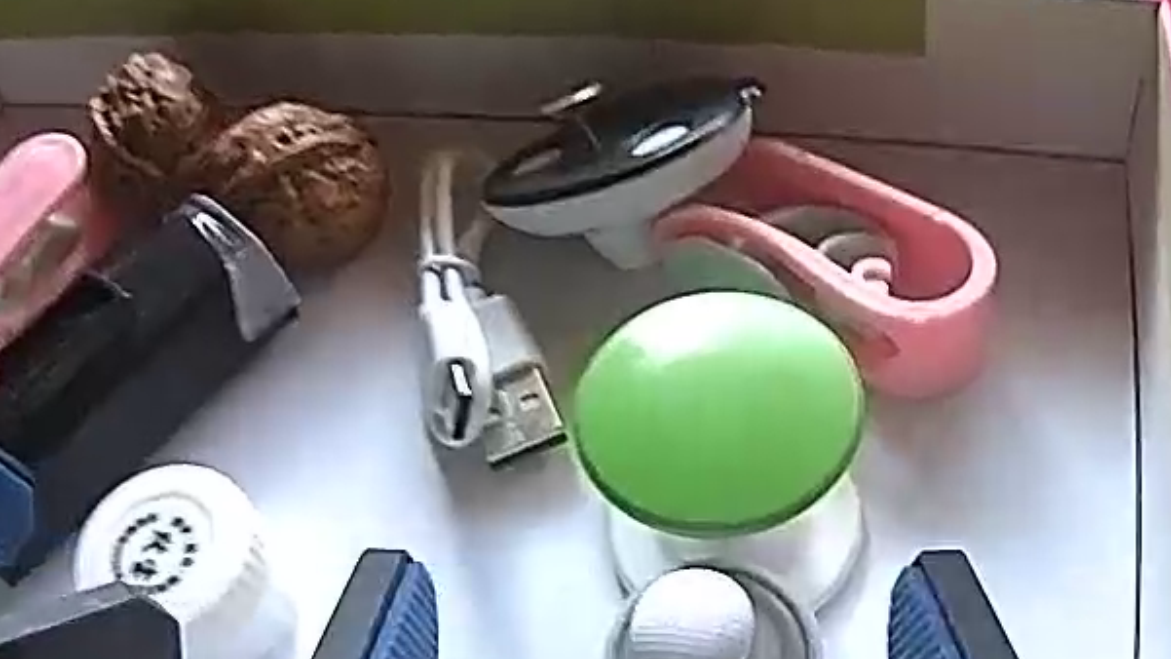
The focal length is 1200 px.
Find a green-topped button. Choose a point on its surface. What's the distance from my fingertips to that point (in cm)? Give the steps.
Where the fingertips would meet: at (661, 611), depth ≈ 12.9 cm
Green-topped button: at (717, 412), depth ≈ 13.5 cm
Ahead = object depth − fingertip depth = 13.5 − 12.9 = 0.6 cm
Right of the fingertips ≈ 0.6 cm
Down from the fingertips ≈ -2.2 cm
Straight-line distance = √(ahead² + right² + down²) = √(0.6² + 0.6² + (-2.2)²) = 2.4 cm
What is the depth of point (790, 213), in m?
0.176
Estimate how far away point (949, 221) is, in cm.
16.5
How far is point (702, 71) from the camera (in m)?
0.196
